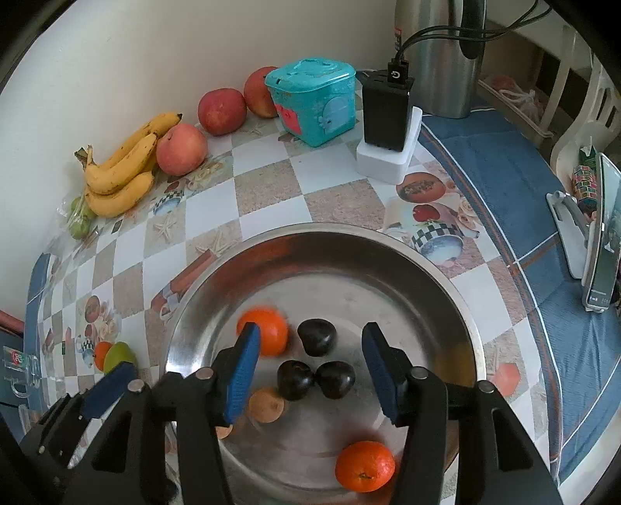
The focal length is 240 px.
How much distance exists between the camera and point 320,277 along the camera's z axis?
0.19 metres

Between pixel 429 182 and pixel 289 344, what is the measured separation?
20.0cm

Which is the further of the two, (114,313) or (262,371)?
(114,313)

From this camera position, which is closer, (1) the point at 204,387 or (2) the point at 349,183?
(1) the point at 204,387

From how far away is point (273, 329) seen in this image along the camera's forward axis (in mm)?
152

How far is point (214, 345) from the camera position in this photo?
18.0cm

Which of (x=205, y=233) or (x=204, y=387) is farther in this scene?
(x=205, y=233)

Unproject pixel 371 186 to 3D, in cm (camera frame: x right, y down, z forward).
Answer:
(6.0, -7.8, 21.6)

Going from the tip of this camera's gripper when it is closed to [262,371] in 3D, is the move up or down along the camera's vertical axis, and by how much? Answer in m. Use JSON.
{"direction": "down", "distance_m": 0.045}

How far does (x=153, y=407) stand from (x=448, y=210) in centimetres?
24.8

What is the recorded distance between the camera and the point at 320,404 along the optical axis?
0.15 meters

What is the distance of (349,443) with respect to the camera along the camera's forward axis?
138 mm

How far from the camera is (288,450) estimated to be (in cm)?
14.2

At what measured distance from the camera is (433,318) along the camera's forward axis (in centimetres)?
14.8

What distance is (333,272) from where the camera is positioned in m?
0.18

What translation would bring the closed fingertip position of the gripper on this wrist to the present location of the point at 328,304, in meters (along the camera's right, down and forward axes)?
(0.013, -0.008, 0.051)

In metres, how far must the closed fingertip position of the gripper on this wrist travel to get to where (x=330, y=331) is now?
0.03

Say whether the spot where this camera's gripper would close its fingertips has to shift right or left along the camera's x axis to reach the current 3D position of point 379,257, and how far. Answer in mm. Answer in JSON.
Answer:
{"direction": "right", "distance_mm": 48}

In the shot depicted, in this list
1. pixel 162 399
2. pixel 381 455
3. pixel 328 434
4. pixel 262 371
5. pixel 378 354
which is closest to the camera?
pixel 162 399

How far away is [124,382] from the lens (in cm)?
11.7

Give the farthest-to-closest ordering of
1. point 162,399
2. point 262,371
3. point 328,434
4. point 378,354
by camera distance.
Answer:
point 262,371 > point 328,434 > point 378,354 > point 162,399

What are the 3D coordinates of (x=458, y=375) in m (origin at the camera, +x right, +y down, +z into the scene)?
(0.100, 0.073, 0.125)

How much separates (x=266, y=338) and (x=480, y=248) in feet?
0.63

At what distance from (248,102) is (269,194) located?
167 millimetres

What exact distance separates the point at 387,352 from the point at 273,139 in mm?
276

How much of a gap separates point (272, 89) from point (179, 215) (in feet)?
0.58

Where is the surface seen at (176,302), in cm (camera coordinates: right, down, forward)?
(-13.0, 3.4, 20.5)
